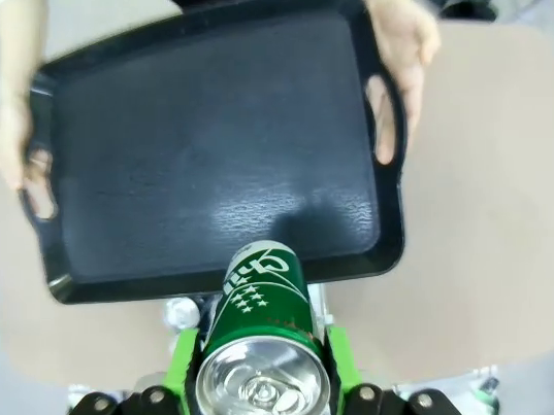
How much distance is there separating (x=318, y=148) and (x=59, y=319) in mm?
605

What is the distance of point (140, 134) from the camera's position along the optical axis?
0.38 meters

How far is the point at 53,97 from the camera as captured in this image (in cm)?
40.1

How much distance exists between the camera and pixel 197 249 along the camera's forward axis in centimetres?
38.5

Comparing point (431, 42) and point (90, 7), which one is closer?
point (431, 42)

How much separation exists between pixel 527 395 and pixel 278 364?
203.8 cm

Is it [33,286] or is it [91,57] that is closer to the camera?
[91,57]

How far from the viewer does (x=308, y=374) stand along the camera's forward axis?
11.4 centimetres

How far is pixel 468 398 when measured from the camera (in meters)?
0.68

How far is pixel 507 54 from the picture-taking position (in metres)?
0.51

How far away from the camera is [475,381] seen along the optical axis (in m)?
0.70

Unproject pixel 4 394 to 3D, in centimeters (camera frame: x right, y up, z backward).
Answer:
(-174.1, -116.7, -171.5)

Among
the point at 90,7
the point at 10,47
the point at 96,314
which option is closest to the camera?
the point at 10,47

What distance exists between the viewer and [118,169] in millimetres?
390

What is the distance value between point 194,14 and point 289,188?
20.3 centimetres

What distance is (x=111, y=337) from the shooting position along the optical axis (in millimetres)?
618

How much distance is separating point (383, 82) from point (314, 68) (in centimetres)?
7.2

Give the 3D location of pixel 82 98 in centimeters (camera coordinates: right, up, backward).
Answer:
(-23.1, 13.3, -39.5)

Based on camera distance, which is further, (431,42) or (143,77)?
(143,77)

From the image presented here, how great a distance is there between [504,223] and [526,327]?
0.20 meters

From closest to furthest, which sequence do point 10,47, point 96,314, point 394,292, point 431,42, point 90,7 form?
point 431,42 → point 10,47 → point 394,292 → point 96,314 → point 90,7

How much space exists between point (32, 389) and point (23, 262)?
5.549ft

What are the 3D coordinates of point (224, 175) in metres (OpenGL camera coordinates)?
(-0.052, 0.032, -0.373)
